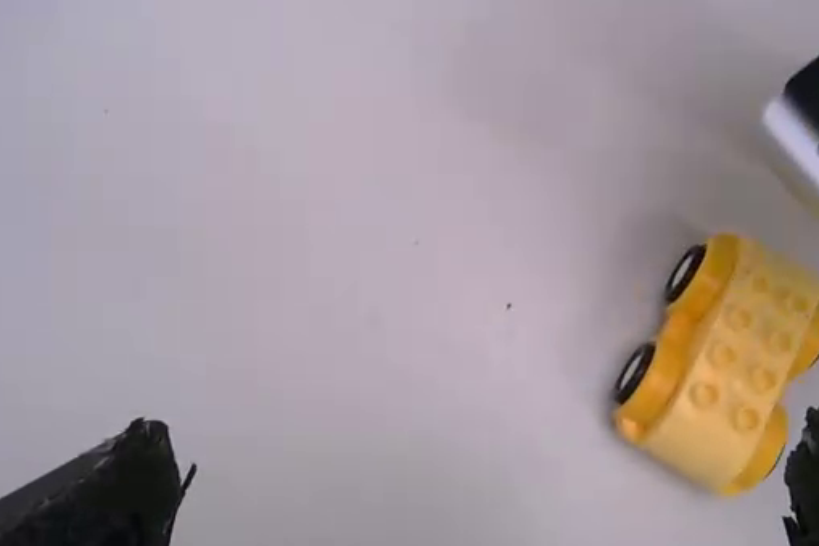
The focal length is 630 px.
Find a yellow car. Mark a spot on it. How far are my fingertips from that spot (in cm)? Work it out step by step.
Where the fingertips would meet: at (480, 459), depth ≈ 9.5 cm
Yellow car: at (750, 321), depth ≈ 23.1 cm
Forward = object depth - fingertip depth = 23.1 - 9.5 = 13.6 cm
Right of the fingertips ≈ 10.0 cm
Down from the fingertips ≈ -0.1 cm
Total distance = √(forward² + right² + down²) = √(13.6² + 10.0² + (-0.1)²) = 16.9 cm
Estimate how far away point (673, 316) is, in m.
0.25
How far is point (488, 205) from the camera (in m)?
0.28
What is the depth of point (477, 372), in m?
0.26
